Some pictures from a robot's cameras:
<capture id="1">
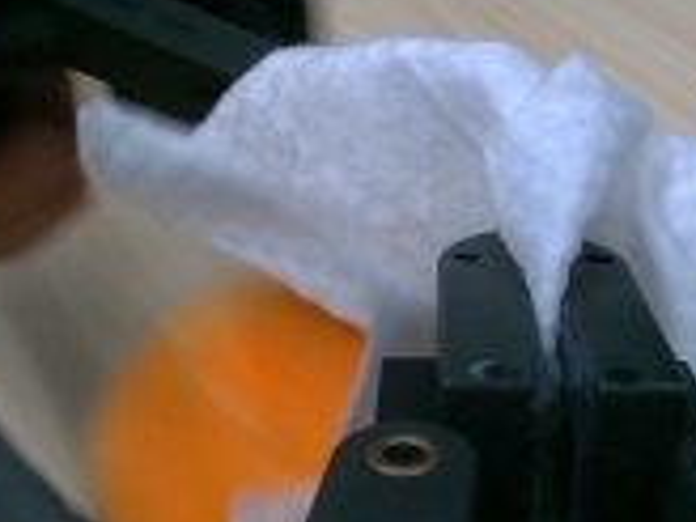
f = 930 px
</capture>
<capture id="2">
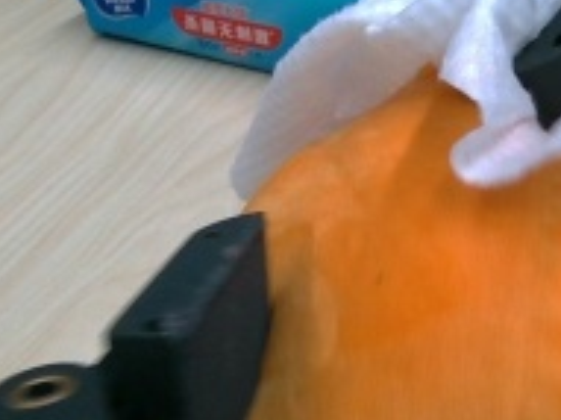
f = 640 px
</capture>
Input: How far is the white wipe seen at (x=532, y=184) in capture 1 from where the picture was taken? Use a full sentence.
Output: The white wipe seen at (x=532, y=184) in capture 1 lies at roughly 4.0 inches from the camera.
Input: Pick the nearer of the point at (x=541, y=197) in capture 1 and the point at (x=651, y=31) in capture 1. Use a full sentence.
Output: Comparing the point at (x=541, y=197) in capture 1 with the point at (x=651, y=31) in capture 1, the nearer to the camera is the point at (x=541, y=197) in capture 1.
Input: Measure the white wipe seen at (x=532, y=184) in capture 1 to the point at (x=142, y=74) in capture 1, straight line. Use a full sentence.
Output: The estimated distance from the point at (x=142, y=74) in capture 1 to the white wipe seen at (x=532, y=184) in capture 1 is 3.3 inches.
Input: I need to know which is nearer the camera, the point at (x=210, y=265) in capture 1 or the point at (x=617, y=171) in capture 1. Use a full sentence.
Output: Weighing the point at (x=210, y=265) in capture 1 against the point at (x=617, y=171) in capture 1 for camera distance, the nearer is the point at (x=617, y=171) in capture 1.
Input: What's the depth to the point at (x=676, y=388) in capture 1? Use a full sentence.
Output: Seen from the camera, the point at (x=676, y=388) in capture 1 lies at a depth of 2.8 inches.
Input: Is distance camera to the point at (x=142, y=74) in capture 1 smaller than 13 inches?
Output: yes
